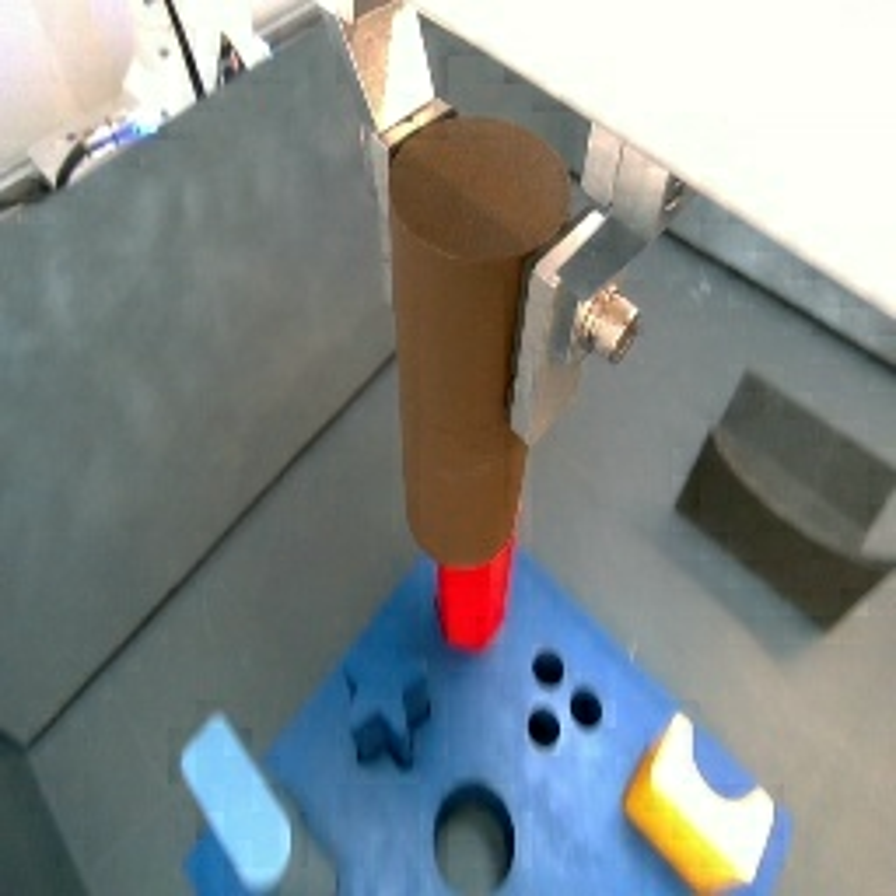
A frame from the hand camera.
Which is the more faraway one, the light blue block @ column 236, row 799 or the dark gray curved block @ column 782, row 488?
The dark gray curved block.
